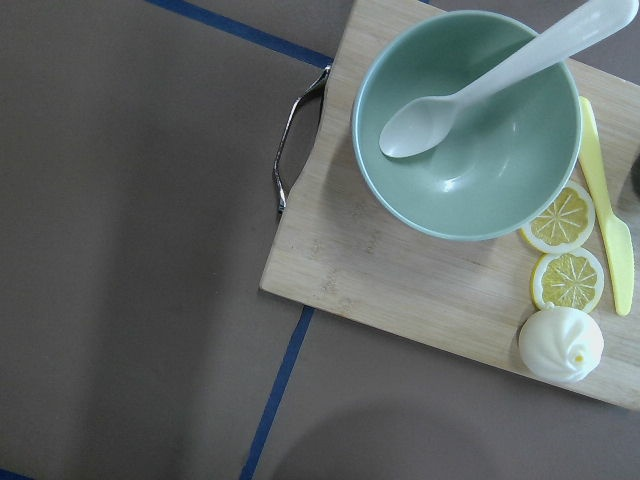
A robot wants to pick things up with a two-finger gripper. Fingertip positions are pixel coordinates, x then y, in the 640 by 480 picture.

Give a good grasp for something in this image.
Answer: [[523, 387], [580, 295]]

